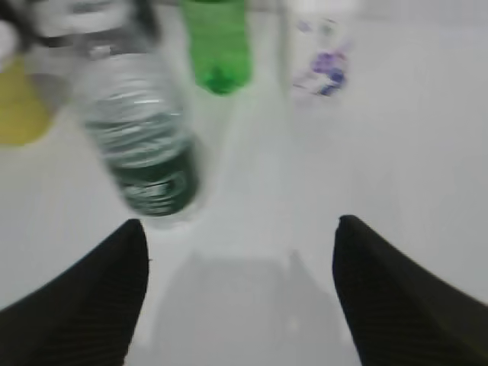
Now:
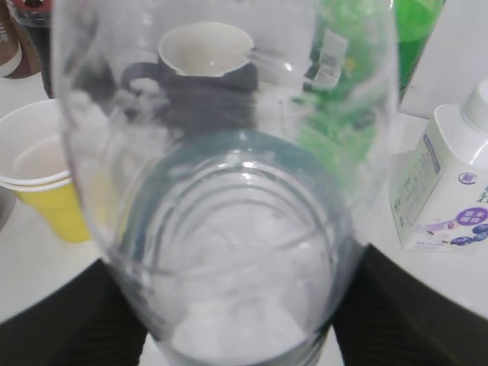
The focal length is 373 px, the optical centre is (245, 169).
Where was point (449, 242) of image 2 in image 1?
[317, 93]
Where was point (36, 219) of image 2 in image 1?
out of view
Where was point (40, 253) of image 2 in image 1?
out of view
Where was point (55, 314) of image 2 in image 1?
on the gripper
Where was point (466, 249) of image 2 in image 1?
[334, 99]
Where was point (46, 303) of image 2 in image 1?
on the gripper
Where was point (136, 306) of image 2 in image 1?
on the gripper
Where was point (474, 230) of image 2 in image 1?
[330, 77]
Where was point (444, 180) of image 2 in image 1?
[293, 33]
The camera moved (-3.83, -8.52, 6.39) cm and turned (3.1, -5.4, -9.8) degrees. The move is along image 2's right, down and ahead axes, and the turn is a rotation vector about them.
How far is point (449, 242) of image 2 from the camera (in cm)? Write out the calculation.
Same point in image 1: (317, 93)
Lens distortion: small
Corrected for the turn = (317, 93) rotated by (-3.1, 5.4, 9.8) degrees = (364, 129)
Shift in y = 129 - 242 = -113 px
Pixels from centre = 129 - 169 = -40 px
Depth = (focal length · move down - pixels from centre · move ahead) / shift = (373 · (-8.52) - (-40) · 6.39) / (-113) = (-3177.96 - (-255.6)) / (-113) = -2922.36 / (-113) = 25.9 cm
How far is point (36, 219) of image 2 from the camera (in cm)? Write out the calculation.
Same point in image 1: out of view, so can't triangulate
Estimated depth ≈ 28.9 cm
